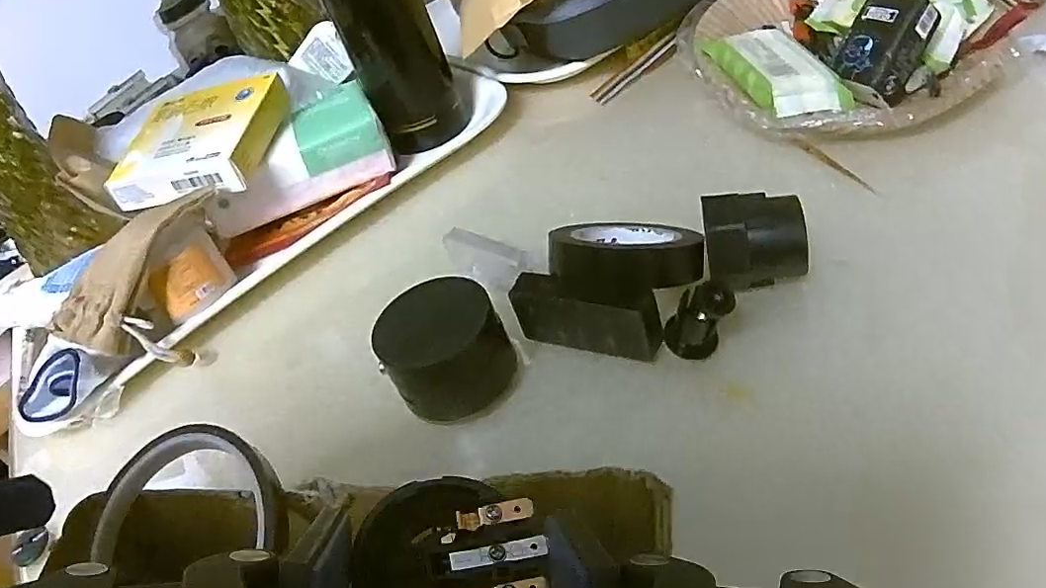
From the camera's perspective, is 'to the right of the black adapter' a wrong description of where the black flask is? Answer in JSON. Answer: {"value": "yes"}
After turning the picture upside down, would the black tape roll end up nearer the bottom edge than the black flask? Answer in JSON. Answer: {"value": "no"}
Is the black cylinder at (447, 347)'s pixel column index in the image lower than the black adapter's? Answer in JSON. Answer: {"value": "yes"}
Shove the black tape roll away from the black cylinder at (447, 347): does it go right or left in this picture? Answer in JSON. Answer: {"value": "right"}
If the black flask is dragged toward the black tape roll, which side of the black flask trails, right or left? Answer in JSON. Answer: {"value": "left"}
